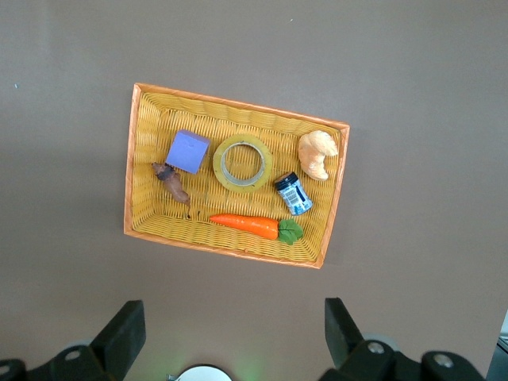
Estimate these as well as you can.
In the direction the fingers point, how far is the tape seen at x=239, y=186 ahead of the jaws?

The tape seen at x=239, y=186 is 42.9 centimeters ahead.

